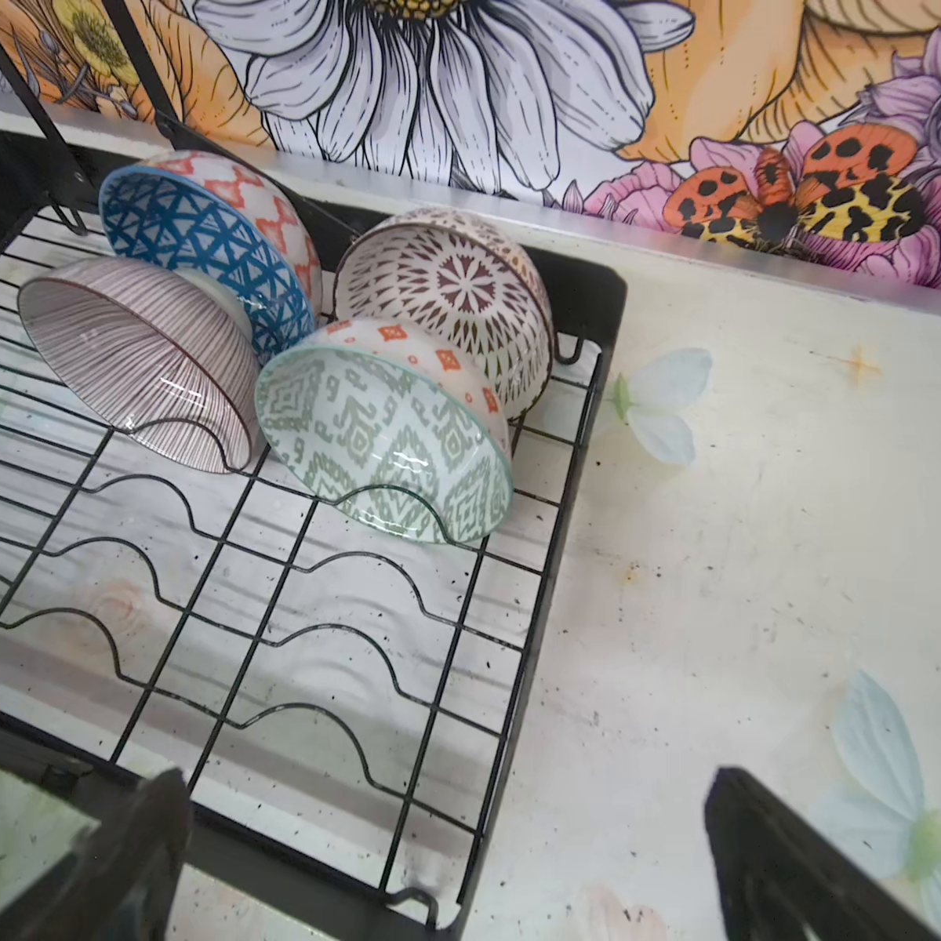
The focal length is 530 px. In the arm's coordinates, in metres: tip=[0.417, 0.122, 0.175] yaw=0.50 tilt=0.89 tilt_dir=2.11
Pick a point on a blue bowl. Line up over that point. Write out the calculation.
Blue bowl: pixel (185, 204)
Going straight down, the gripper lands at: (465, 772)
Error right in the picture ≈ -0.127 m
Error up in the picture ≈ 0.235 m
Picture right, in the arm's axes = (cos(yaw), sin(yaw)) = (cos(0.50), sin(0.50)) = (0.878, 0.479)
Picture up, in the arm's axes = (-sin(yaw), cos(yaw)) = (-0.479, 0.878)
Move = error right × picture right + error up × picture up = -0.127 × (0.878, 0.479) + 0.235 × (-0.479, 0.878) = (-0.224, 0.145) m
New position = tip + move = (0.417, 0.122) + (-0.224, 0.145) = (0.193, 0.267) m
Distance to move = √((-0.224)² + 0.145²) = 0.267 m
Lined up to begin with (within 0.02 m)? 0.267 ≥ 0.02, so no
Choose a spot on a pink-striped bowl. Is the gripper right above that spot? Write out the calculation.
Pink-striped bowl: pixel (159, 374)
Going straight down, the gripper lands at: (465, 772)
Error right in the picture ≈ -0.167 m
Error up in the picture ≈ 0.191 m
Picture right, in the arm's axes = (cos(yaw), sin(yaw)) = (cos(0.50), sin(0.50)) = (0.878, 0.479)
Picture up, in the arm's axes = (-sin(yaw), cos(yaw)) = (-0.479, 0.878)
Move = error right × picture right + error up × picture up = -0.167 × (0.878, 0.479) + 0.191 × (-0.479, 0.878) = (-0.238, 0.088) m
New position = tip + move = (0.417, 0.122) + (-0.238, 0.088) = (0.179, 0.210) m
Distance to move = √((-0.238)² + 0.088²) = 0.254 m
Lined up (within 0.02 m)? 0.254 ≥ 0.02, so no
